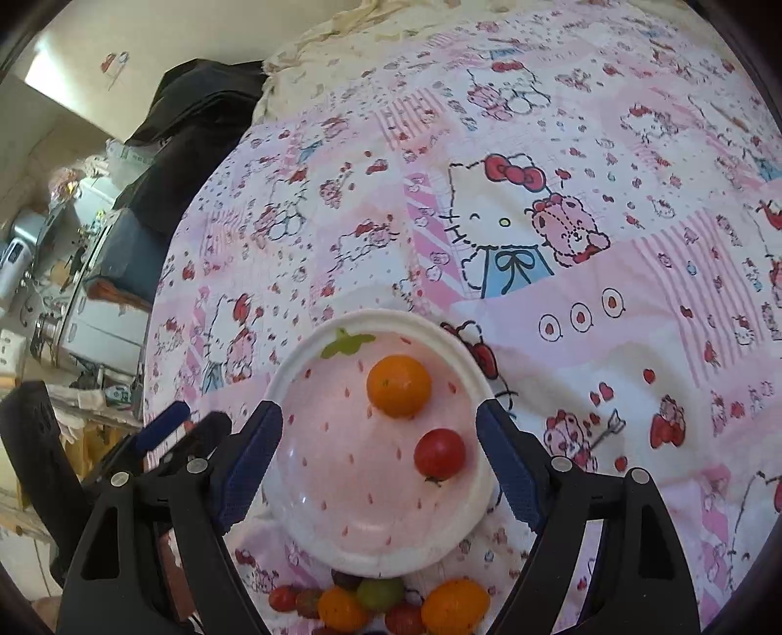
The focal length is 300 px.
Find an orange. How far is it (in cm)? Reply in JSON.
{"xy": [399, 386], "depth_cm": 18.9}
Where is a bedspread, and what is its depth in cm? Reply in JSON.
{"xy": [611, 342], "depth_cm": 13.5}
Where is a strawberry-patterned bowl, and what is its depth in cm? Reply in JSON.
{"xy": [377, 538], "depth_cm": 18.1}
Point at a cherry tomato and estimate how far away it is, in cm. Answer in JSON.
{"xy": [439, 455], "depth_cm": 17.0}
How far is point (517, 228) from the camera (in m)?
0.192
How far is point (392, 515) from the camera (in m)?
0.188
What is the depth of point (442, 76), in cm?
29.8
